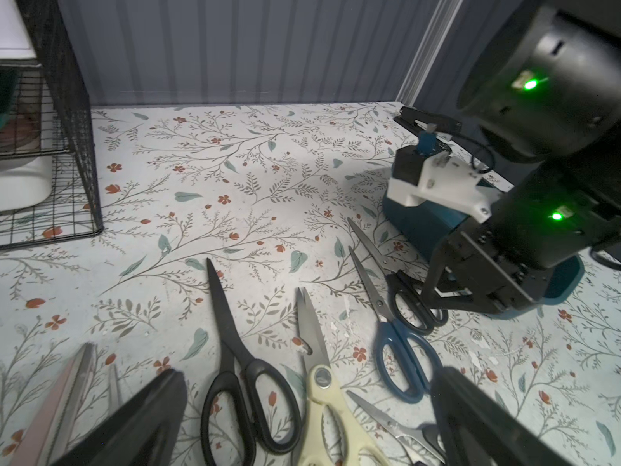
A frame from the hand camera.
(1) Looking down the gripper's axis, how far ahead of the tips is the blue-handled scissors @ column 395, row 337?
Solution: 126 millimetres
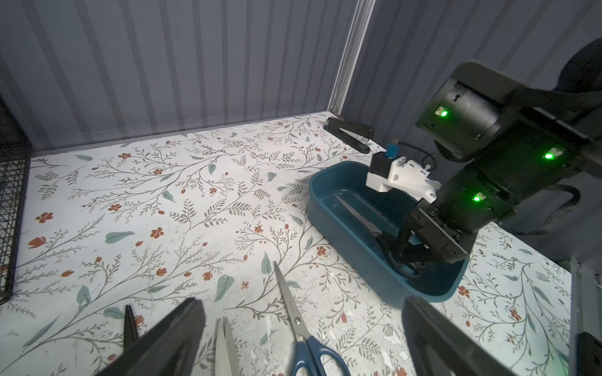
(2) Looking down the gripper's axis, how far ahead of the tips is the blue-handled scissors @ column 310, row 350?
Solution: 68 millimetres
